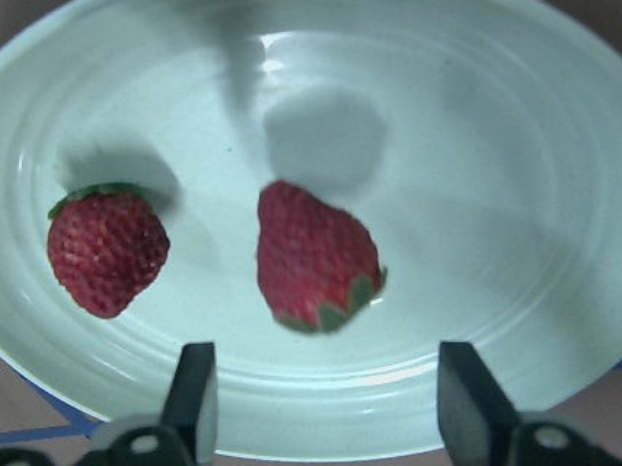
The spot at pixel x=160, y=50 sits 0.145 m from the camera.
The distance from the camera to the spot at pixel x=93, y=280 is 0.167 m.
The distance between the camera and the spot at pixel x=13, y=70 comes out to 0.136 m.
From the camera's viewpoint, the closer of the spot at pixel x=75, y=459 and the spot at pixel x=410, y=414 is the spot at pixel x=410, y=414.
